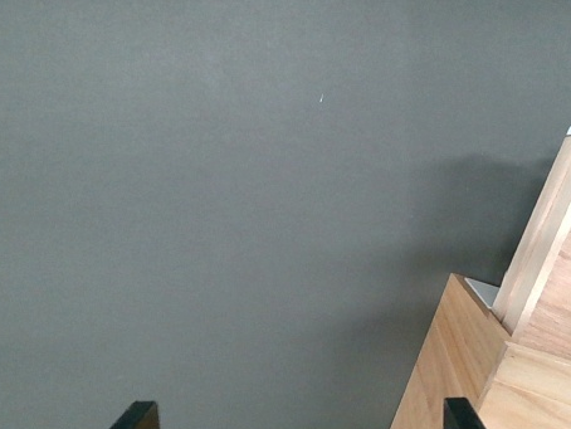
In camera coordinates, point (564, 334) has a depth of 440 millimeters.
The depth of point (532, 123) is 529 millimeters.
Along the camera's viewing axis, point (45, 344) is 652 millimeters out.
The picture puts point (336, 250) at a depth of 583 millimeters.
In this image, point (118, 268) is behind point (384, 39) by roughly 86 millimeters.
The distance from the camera to point (332, 102) comes out to 553 millimeters.
